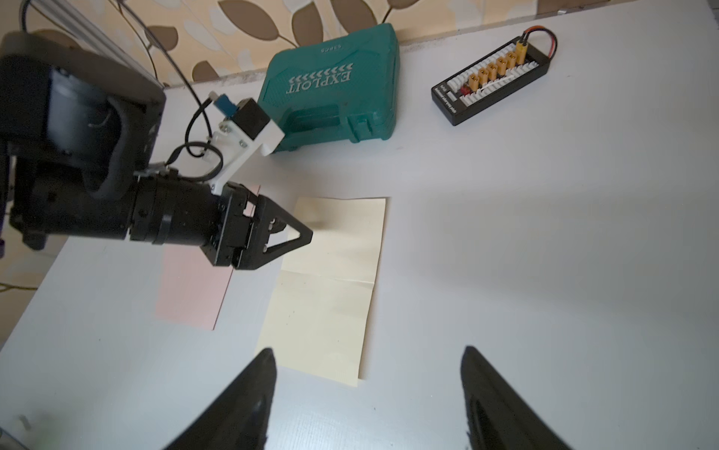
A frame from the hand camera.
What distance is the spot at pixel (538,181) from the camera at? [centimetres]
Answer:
29.0 centimeters
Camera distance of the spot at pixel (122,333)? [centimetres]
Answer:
40.4 centimeters
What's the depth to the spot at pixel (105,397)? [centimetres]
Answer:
36.8 centimeters
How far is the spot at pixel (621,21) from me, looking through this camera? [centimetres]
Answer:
33.6 centimeters
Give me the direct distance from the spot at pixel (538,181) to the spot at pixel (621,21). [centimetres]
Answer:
25.6 centimeters
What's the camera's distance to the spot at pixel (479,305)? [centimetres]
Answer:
26.3 centimeters
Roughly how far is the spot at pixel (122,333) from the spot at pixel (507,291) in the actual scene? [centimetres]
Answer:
56.4 centimeters
